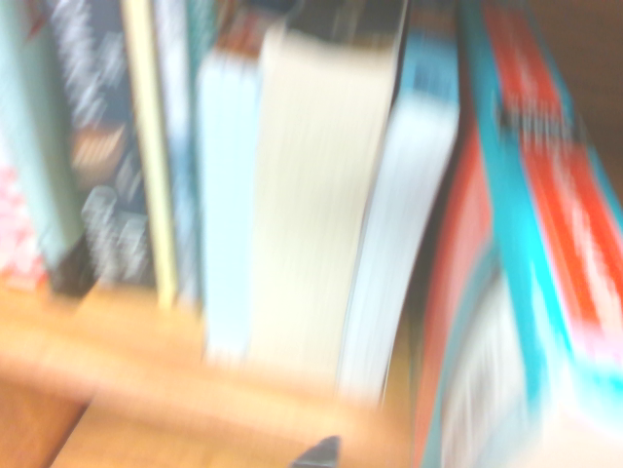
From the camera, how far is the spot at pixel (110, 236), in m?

0.210

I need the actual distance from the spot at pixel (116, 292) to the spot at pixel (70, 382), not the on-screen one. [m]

0.039

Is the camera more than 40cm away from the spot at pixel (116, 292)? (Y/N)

N

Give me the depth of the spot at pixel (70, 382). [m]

0.205

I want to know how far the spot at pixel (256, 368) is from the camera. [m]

0.211

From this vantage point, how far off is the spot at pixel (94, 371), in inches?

8.1

